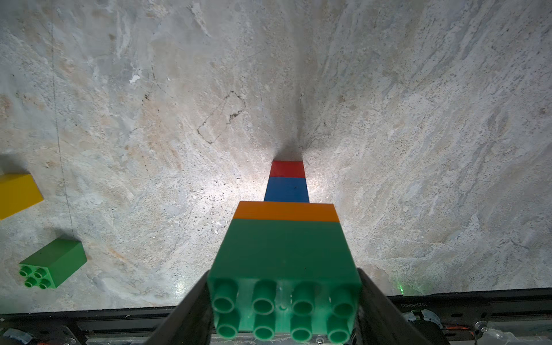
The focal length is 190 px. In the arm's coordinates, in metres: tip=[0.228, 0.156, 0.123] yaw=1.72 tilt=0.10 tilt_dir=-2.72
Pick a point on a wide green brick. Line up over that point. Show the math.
Wide green brick: pixel (285, 253)
Spot straight below the gripper: (282, 280)
Gap right in the picture: about 0.001 m
Gap up in the picture: about 0.016 m
Picture right, in the arm's axes = (cos(yaw), sin(yaw)) = (cos(1.72), sin(1.72)) = (-0.149, 0.989)
Picture up, in the arm's axes = (-sin(yaw), cos(yaw)) = (-0.989, -0.149)
Move = gap right * picture right + gap up * picture up = 0.001 * (-0.149, 0.989) + 0.016 * (-0.989, -0.149) = (-0.016, -0.001) m
New position = tip + move = (0.228, 0.156) + (-0.016, -0.001) = (0.212, 0.155) m
Length of the move = sqrt((-0.016)^2 + (-0.001)^2) = 0.016 m
Lined up already (within 0.02 m)? 0.016 < 0.02, so yes
